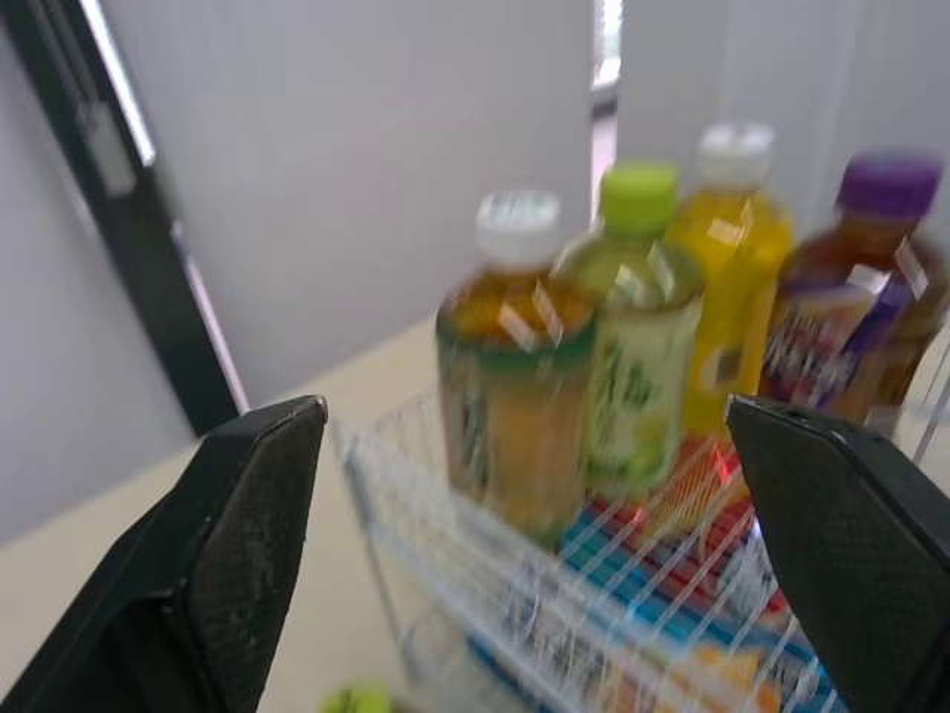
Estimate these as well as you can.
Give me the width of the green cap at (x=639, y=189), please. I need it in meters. 0.029m
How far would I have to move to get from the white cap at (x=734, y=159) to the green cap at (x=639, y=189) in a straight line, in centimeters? 6.0cm
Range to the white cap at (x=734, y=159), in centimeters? 25.2cm
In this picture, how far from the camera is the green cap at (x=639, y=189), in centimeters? 22.5cm
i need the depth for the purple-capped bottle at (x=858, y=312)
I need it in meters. 0.232m
